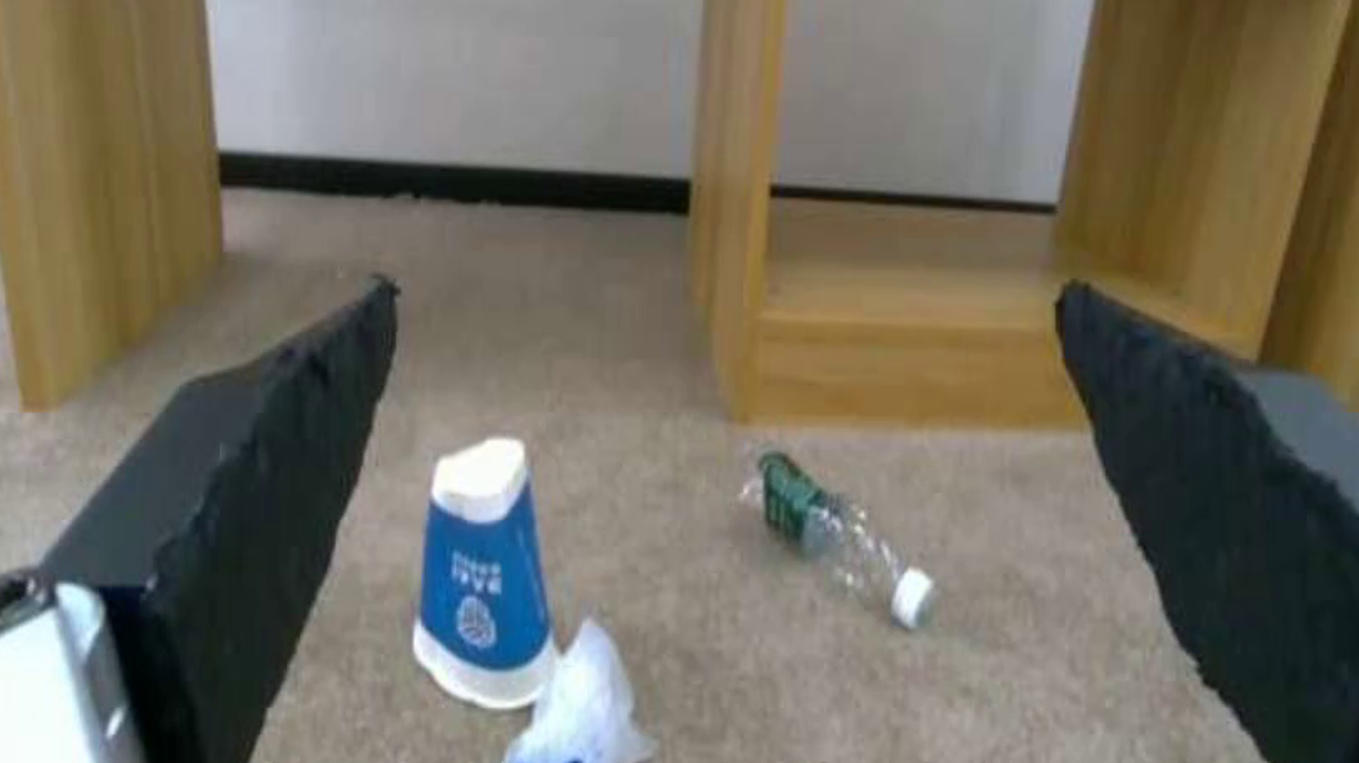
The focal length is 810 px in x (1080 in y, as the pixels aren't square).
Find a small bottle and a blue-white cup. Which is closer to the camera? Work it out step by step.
Small bottle: pixel (839, 540), depth: about 63.7 cm
Blue-white cup: pixel (482, 579), depth: about 50.1 cm
Depths: 50.1 < 63.7
Closer to the camera: blue-white cup
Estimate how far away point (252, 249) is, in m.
1.13
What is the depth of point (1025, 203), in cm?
148.9
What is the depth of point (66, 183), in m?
0.77
